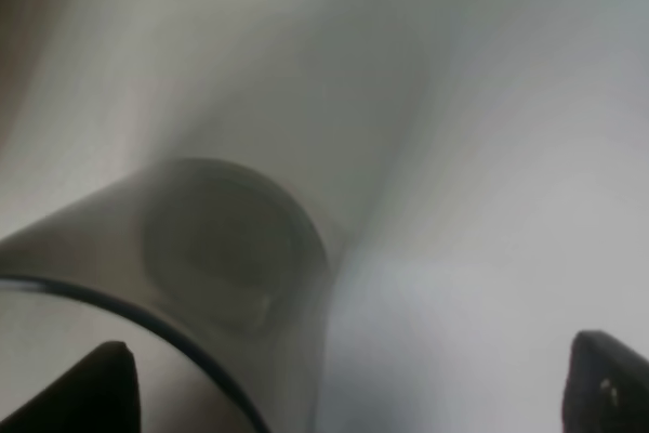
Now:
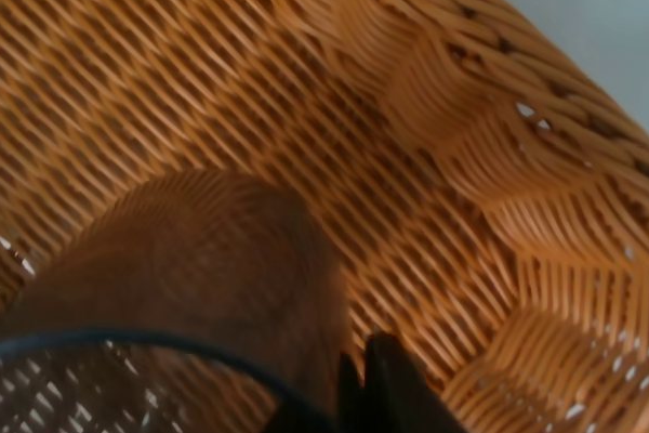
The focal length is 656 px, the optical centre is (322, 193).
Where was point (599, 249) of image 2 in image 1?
out of view
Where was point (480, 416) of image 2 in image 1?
out of view
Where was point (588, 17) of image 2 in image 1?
out of view
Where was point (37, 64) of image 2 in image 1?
out of view
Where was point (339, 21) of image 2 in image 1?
out of view
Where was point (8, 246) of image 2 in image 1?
out of view
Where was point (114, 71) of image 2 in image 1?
out of view
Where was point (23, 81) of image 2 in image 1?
out of view
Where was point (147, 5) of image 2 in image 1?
out of view
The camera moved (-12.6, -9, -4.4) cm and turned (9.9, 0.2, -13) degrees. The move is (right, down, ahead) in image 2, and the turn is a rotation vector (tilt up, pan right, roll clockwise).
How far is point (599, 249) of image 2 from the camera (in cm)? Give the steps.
Match in image 1: out of view, so can't triangulate
Estimated depth ~ 16.6 cm
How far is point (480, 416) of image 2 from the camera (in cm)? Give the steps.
Match in image 1: out of view, so can't triangulate
Estimated depth ~ 18.6 cm
